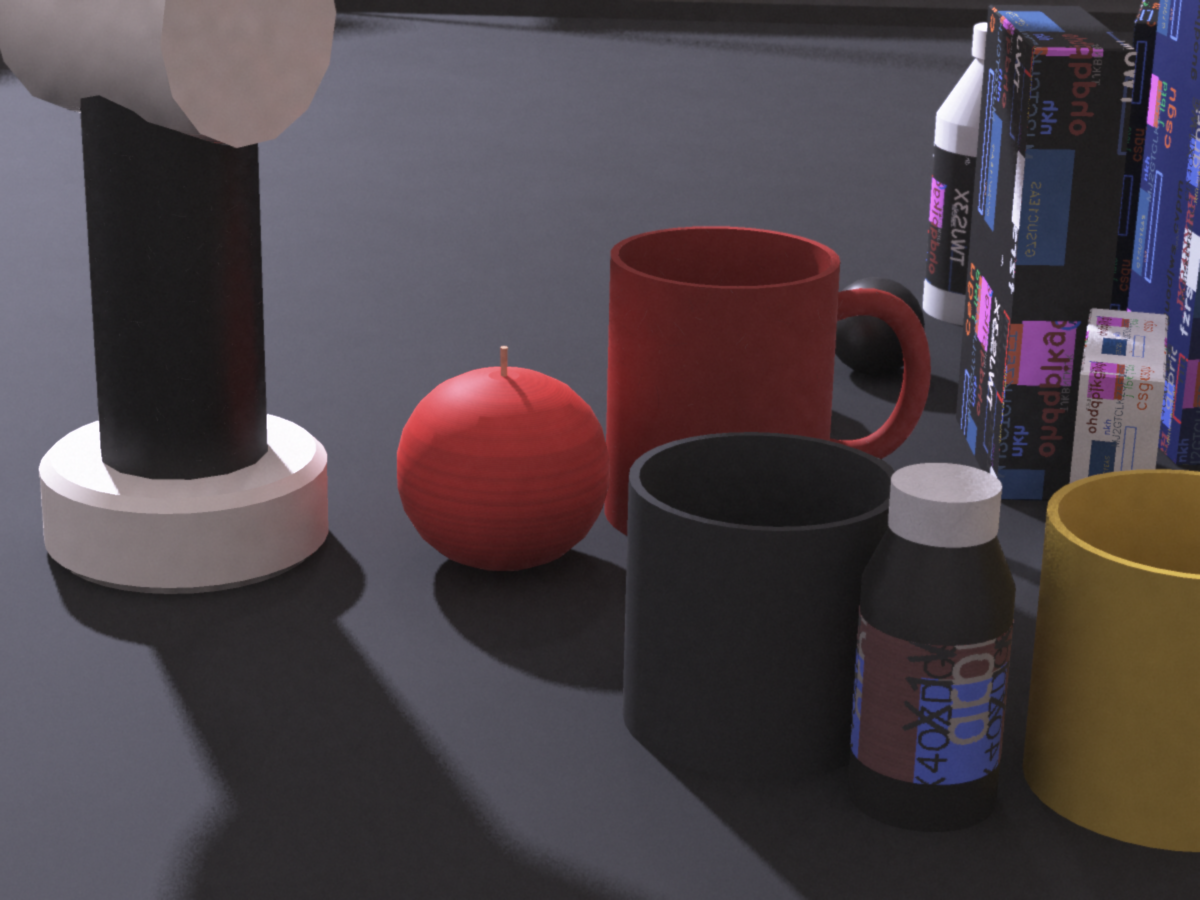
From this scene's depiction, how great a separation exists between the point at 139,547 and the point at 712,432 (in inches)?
7.92

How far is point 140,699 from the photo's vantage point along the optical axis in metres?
0.708

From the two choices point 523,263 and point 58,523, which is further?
point 523,263

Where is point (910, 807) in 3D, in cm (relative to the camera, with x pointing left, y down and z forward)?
(-8.6, 10.0, 64.0)

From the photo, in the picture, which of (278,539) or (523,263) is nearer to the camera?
(278,539)

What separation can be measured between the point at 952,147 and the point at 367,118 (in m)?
0.530

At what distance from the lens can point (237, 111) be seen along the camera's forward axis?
73.9 cm

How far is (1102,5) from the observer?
1875mm

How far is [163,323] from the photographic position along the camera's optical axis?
0.767 m

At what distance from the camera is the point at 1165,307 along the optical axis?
925 millimetres

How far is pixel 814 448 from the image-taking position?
0.710 meters

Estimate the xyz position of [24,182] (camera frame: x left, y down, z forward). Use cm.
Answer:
(32.9, -15.3, 131.2)

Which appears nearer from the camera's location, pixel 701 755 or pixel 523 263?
pixel 701 755

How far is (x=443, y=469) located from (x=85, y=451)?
0.441ft

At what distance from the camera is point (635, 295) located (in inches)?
31.72

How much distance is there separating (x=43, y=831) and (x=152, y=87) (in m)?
0.236

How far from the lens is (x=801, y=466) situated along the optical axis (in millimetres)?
714
